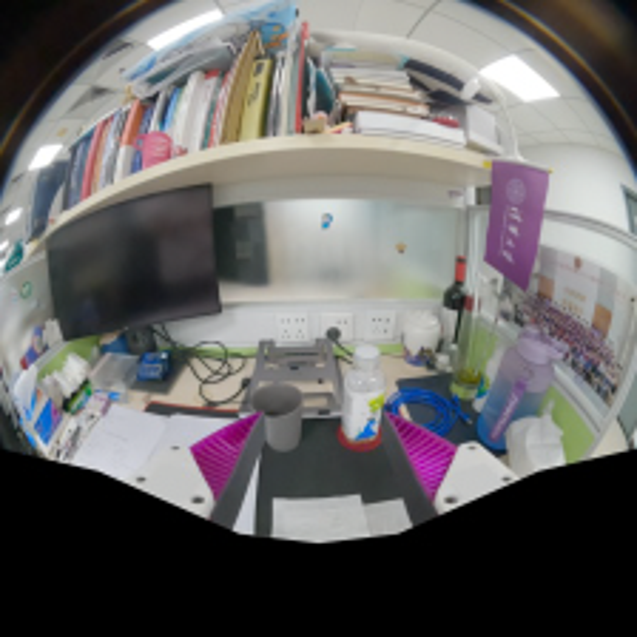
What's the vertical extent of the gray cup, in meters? Approximately 0.105 meters.
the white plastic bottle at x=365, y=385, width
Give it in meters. Approximately 0.054 meters.
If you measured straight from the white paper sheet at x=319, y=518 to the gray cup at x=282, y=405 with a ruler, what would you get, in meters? Approximately 0.212 meters.
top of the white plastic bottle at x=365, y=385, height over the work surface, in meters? Approximately 0.189 meters.
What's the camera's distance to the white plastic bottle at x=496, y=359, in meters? Approximately 0.383 meters.
